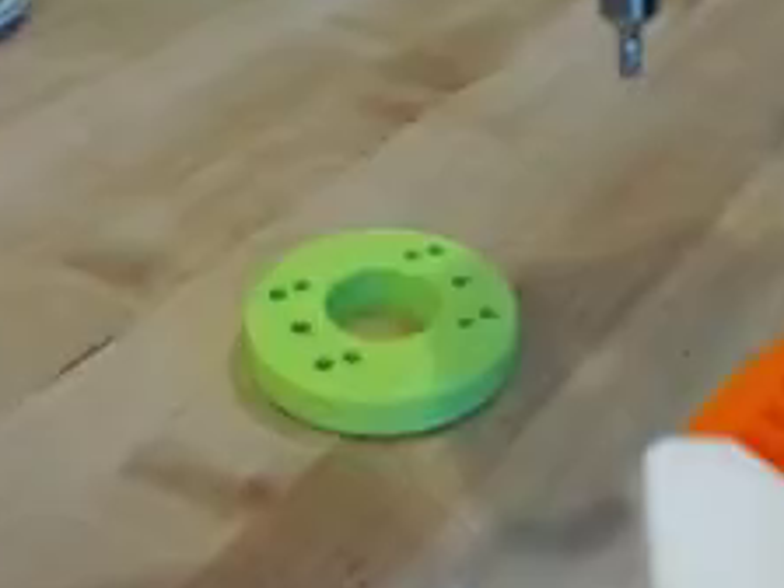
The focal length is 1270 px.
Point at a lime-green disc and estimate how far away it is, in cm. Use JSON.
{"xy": [376, 313], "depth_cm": 43.5}
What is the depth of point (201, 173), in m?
0.500
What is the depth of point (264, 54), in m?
0.580
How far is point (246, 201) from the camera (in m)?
0.487
